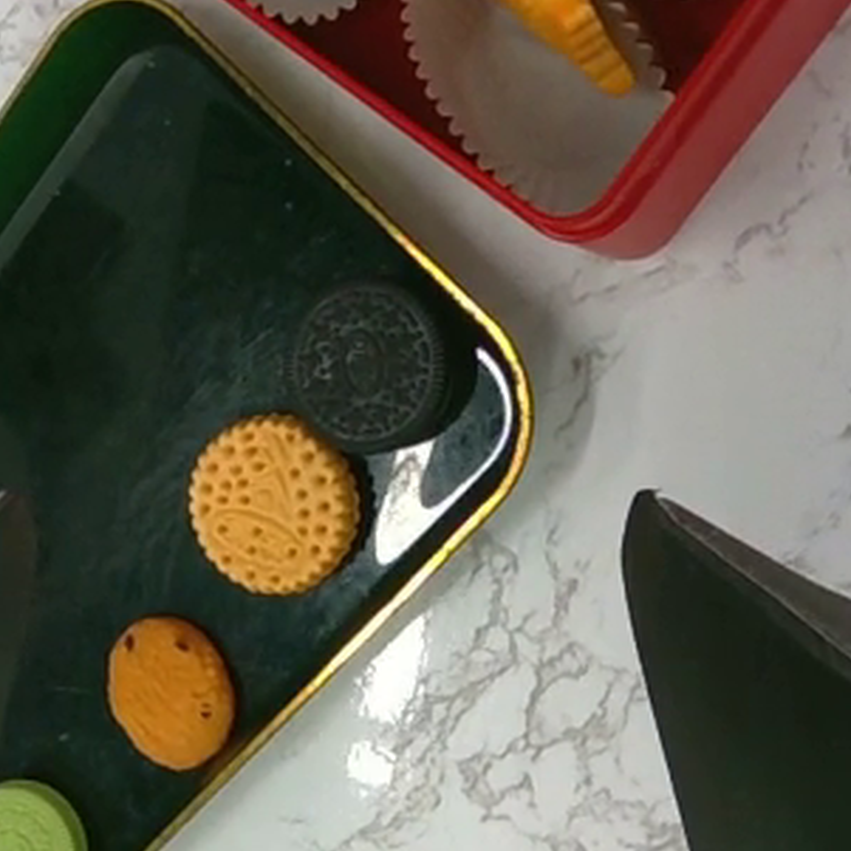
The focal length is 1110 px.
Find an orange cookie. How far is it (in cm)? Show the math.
Pixel: (168, 679)
Edges: (171, 617), (171, 767)
Size in pixels = 767 - 617 = 150 px
Real size ≈ 4.3 cm
Distance = focal length × real size / size in pixels = 1110 × 4.3 / 150 = 31.8 cm
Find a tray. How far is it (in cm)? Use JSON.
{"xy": [106, 286], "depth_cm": 33.2}
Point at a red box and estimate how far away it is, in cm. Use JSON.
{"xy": [733, 46], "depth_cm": 20.2}
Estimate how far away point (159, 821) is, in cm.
32.5
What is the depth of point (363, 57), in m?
0.28
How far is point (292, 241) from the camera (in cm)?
30.3
